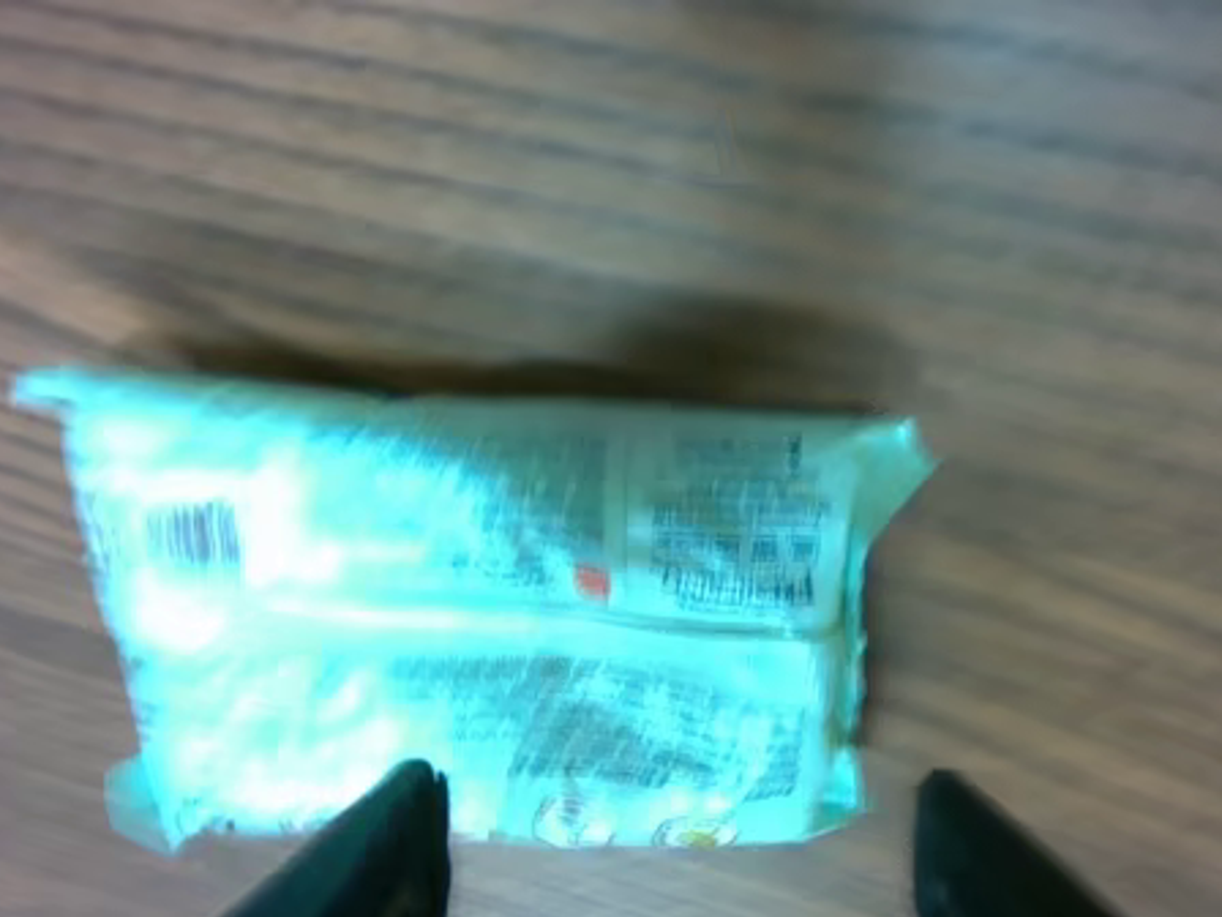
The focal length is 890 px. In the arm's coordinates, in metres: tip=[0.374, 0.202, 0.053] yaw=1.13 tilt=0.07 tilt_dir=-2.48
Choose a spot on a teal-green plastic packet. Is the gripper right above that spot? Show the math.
Teal-green plastic packet: pixel (511, 588)
Where the gripper would land: (720, 658)
Gap right in the picture ≈ -0.029 m
Gap up in the picture ≈ 0.010 m
Picture right, in the arm's axes = (cos(yaw), sin(yaw)) = (cos(1.13), sin(1.13)) = (0.427, 0.904)
Picture up, in the arm's axes = (-sin(yaw), cos(yaw)) = (-0.904, 0.427)
Move = gap right × picture right + gap up × picture up = -0.029 × (0.427, 0.904) + 0.010 × (-0.904, 0.427) = (-0.021, -0.022) m
Target = tip + move = (0.374, 0.202) + (-0.021, -0.022) = (0.353, 0.180) m
Distance to move = √((-0.021)² + (-0.022)²) = 0.030 m
Lined up (within 0.02 m)? 0.030 ≥ 0.02, so no
